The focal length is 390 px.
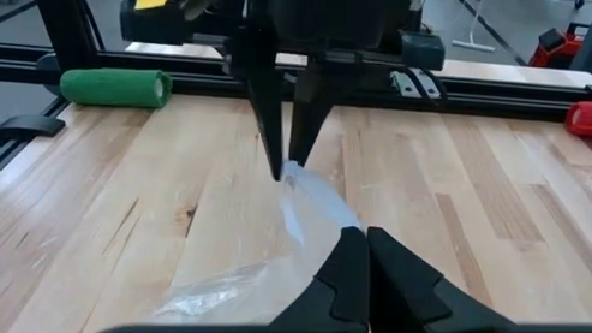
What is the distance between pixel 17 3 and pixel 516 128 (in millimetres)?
3732

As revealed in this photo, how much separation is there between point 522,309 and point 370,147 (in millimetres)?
222

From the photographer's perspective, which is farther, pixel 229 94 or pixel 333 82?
pixel 229 94

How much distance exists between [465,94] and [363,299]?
513mm

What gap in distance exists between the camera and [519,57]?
272.6cm

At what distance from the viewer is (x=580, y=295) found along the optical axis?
0.910ft

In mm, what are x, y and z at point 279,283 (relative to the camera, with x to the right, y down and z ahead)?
(-12, 86, 282)

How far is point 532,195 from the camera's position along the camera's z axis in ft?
1.217

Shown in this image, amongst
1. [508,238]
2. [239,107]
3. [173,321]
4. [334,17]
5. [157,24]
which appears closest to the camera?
[334,17]

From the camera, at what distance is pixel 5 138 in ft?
1.375

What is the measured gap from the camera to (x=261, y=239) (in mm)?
317

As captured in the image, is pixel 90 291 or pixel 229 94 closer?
pixel 90 291

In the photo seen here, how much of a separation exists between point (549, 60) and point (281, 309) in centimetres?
238.9

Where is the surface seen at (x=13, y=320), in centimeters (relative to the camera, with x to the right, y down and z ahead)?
(-18.0, 9.9, 25.7)

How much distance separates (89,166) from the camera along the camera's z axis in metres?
0.385

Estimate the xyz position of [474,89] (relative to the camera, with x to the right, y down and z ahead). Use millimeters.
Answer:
(253, -108, 531)

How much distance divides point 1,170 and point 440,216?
1.331 feet

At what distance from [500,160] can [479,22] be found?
345.7 centimetres

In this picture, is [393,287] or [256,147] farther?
[256,147]

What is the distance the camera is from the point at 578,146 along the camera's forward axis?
0.446 m

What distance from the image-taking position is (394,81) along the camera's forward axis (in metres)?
0.506

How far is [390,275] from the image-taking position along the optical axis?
0.242 feet

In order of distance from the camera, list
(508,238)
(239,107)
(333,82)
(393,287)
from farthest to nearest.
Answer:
1. (239,107)
2. (508,238)
3. (333,82)
4. (393,287)
